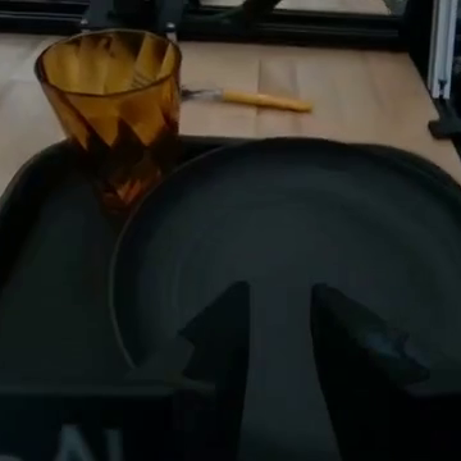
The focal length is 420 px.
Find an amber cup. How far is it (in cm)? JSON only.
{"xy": [113, 104], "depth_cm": 23.7}
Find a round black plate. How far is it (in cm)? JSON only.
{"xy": [322, 243], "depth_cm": 30.5}
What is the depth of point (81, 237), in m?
0.31
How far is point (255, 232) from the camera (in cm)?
30.9
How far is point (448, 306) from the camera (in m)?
0.27
